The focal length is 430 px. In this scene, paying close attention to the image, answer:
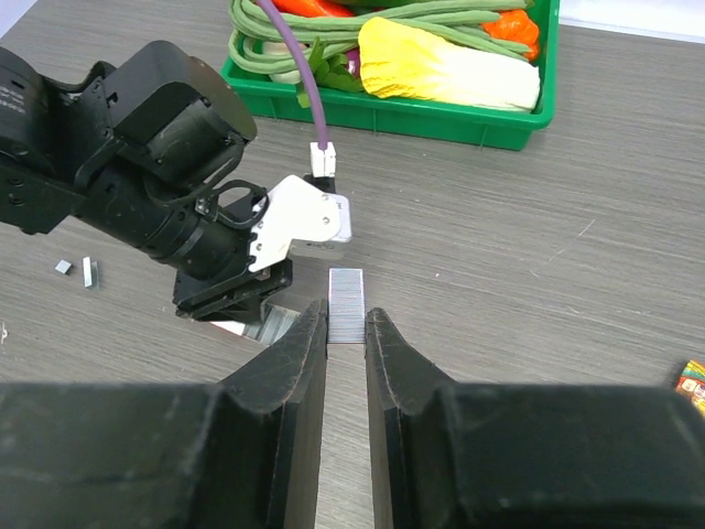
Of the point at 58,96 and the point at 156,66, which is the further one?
the point at 58,96

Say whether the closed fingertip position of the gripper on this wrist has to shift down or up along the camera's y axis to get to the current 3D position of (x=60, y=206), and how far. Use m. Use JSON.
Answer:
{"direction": "up", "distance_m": 0.047}

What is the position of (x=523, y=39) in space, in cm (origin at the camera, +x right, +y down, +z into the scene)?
(19.0, -25.1, 47.8)

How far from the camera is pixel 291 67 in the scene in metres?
0.46

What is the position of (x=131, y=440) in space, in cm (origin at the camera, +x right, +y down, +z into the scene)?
(-1.6, 1.3, 3.1)

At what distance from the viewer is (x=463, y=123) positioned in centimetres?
46.6

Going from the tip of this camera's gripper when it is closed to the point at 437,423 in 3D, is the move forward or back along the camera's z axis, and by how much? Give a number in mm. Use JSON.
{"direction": "back", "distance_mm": 110}

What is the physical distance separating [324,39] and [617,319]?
402mm

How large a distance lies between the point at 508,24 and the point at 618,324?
0.34m

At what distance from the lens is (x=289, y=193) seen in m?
0.29

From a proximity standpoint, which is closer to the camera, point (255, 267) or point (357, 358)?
point (255, 267)

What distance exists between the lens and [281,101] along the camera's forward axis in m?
0.50

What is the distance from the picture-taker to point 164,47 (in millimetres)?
219

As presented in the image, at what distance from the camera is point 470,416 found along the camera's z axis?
1.30 inches

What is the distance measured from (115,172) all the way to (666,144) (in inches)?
21.68

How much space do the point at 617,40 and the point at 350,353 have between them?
21.06 inches

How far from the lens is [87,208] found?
0.775ft

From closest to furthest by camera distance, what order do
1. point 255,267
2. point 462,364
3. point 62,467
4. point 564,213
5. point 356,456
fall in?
point 62,467, point 255,267, point 356,456, point 462,364, point 564,213

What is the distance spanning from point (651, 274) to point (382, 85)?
0.32m

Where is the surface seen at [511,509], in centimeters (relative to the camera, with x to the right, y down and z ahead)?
(1.1, 1.7, 2.9)

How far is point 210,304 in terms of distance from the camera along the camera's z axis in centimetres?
32.9

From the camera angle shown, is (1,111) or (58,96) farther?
(58,96)

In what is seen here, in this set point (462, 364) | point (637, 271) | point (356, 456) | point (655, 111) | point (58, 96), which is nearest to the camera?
point (58, 96)

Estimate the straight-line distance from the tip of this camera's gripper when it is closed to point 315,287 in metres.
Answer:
0.29

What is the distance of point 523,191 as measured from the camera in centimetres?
46.8

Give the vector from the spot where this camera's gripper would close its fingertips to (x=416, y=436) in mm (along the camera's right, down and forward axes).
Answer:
(10, 1, -102)

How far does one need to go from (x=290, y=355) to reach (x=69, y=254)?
0.48 meters
